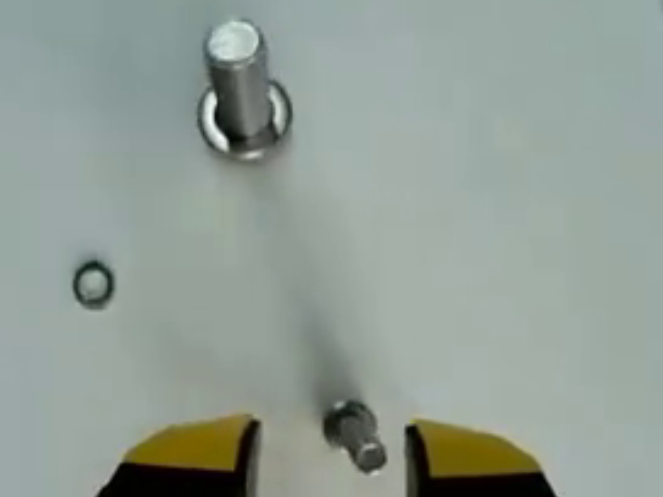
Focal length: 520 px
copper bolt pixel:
Not in view.
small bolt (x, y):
(357, 437)
